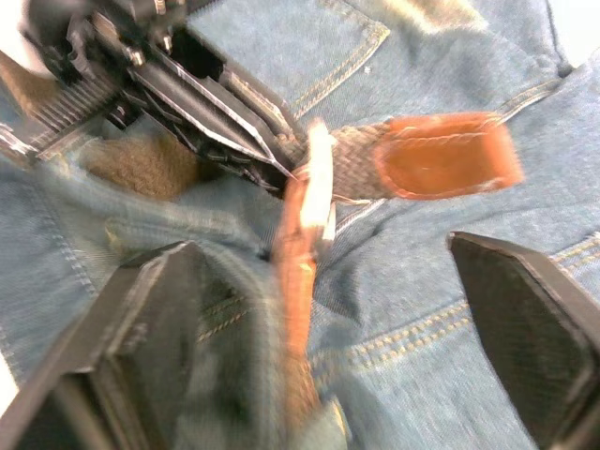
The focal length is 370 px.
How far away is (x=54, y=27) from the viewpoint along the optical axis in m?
0.114

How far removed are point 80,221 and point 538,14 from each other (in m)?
0.350

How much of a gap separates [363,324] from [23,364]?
0.138 metres

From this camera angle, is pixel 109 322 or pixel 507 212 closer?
pixel 109 322

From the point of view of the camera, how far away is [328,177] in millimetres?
118

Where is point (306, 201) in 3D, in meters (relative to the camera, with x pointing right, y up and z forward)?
(0.001, 0.006, 0.115)

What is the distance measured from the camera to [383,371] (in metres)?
0.154

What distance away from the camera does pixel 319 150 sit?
12.0cm

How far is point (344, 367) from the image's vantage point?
0.500 feet

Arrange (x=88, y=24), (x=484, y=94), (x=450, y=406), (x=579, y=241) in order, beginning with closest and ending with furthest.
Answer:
(x=88, y=24)
(x=450, y=406)
(x=579, y=241)
(x=484, y=94)

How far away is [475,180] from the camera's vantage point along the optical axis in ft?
0.344

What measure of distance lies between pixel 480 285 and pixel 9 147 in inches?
5.26

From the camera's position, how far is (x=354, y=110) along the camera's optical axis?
9.01 inches

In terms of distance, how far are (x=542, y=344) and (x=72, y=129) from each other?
0.138 meters

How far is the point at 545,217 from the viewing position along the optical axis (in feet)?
0.650

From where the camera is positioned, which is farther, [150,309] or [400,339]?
[400,339]

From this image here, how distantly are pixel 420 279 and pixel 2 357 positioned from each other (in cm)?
18.1

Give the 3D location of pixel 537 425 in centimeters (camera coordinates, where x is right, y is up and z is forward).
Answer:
(4.4, -3.8, 6.8)

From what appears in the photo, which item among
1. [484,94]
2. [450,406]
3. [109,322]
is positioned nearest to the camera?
[109,322]

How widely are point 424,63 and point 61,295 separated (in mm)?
247

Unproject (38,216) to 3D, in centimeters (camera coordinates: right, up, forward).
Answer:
(-11.9, 0.2, 16.4)

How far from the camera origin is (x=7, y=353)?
14.6 centimetres

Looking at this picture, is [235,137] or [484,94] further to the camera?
[484,94]
